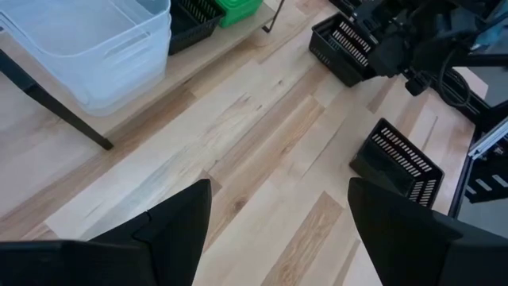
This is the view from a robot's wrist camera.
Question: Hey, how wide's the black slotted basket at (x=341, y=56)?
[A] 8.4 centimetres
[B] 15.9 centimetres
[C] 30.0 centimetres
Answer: B

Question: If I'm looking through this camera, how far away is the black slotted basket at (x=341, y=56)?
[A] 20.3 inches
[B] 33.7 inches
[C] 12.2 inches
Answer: A

